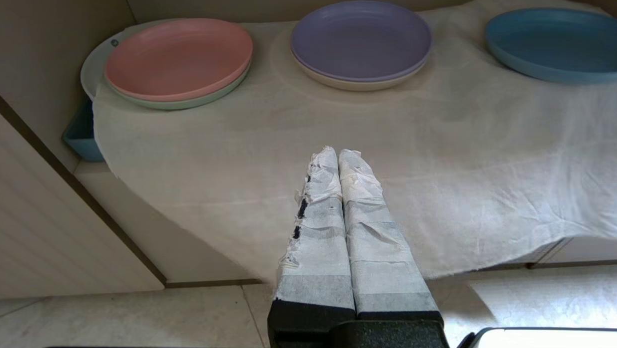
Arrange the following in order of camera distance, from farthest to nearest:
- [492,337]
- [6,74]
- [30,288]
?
[30,288]
[492,337]
[6,74]

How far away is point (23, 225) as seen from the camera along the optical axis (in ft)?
1.703

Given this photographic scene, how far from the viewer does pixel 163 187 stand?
1.425 feet

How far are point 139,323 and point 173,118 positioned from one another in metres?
0.562

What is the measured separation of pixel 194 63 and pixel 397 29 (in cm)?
30.7

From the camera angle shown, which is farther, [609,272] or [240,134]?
[609,272]

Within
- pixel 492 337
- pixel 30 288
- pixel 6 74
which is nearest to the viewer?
pixel 6 74

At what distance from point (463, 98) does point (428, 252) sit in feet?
0.681

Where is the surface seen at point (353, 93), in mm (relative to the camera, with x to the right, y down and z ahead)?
(57, -103, 418)

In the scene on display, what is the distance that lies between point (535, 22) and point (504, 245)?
1.134 ft

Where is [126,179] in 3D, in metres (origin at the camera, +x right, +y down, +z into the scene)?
(-0.244, 0.007, 0.435)

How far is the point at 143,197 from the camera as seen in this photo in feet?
1.461

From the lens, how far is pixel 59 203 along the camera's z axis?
473 millimetres

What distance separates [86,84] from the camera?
0.437 m

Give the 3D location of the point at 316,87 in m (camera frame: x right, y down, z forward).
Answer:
(0.010, -0.113, 0.426)

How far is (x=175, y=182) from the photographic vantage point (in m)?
0.428

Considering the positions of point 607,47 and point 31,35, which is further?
point 607,47

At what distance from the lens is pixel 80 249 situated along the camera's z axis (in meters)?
0.578

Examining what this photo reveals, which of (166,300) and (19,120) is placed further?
(166,300)

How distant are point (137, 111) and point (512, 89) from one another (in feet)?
1.566

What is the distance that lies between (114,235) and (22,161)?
0.595ft

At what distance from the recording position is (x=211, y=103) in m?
0.421

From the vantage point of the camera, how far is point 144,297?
0.766 m
